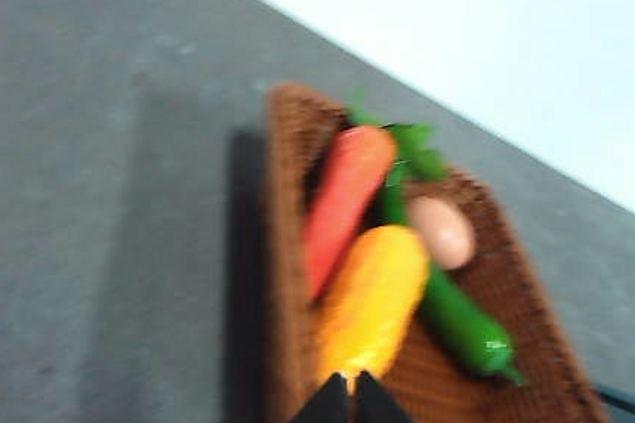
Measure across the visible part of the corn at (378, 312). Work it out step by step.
Actual size ≈ 4.4 cm
Edges: (328, 292), (408, 325)
Apparent size = √((408 − 328)² + (325 − 292)²) = 87 px
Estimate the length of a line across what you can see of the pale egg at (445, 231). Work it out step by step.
Actual size ≈ 5.5 cm
Edges: (423, 197), (466, 263)
Apparent size = √((466 − 423)² + (263 − 197)²) = 79 px
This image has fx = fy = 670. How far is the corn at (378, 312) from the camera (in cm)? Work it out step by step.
Distance from the camera = focal length × actual size ÷ apparent size = 670 × 4.4 ÷ 87 = 33.9 cm
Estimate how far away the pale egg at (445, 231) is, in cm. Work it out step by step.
Distance from the camera = focal length × actual size ÷ apparent size = 670 × 5.5 ÷ 79 = 46.6 cm
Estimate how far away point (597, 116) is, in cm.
89.1
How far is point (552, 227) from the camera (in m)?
0.746
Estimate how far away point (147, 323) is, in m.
0.312
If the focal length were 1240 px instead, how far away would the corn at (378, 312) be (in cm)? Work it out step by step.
Distance from the camera = focal length × actual size ÷ apparent size = 1240 × 4.4 ÷ 87 = 62.7 cm
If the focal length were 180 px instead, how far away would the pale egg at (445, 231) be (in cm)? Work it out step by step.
Distance from the camera = focal length × actual size ÷ apparent size = 180 × 5.5 ÷ 79 = 12.5 cm
